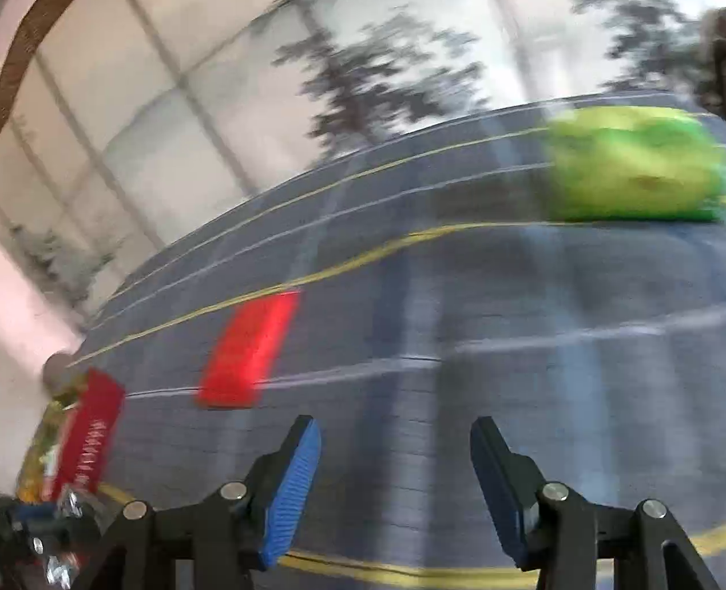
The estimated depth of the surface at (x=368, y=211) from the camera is 34.8 cm.
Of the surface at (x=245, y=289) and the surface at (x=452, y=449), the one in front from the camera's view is the surface at (x=452, y=449).
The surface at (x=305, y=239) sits 36.5 cm from the camera.
